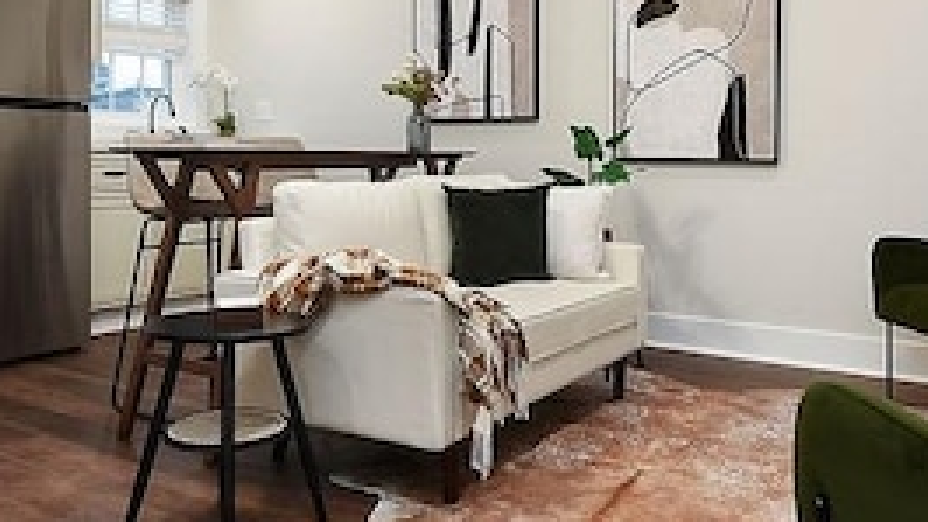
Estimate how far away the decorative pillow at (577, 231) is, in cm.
362.4
